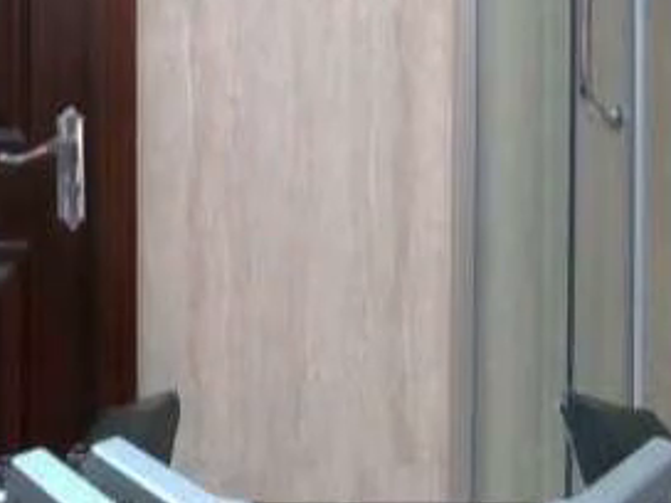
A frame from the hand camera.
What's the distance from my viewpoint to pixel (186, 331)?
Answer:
125.2 centimetres.
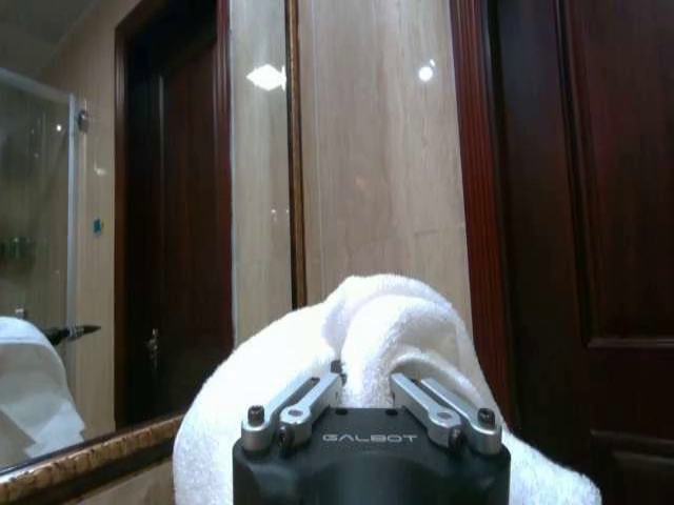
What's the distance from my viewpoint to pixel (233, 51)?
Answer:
116.6 centimetres.
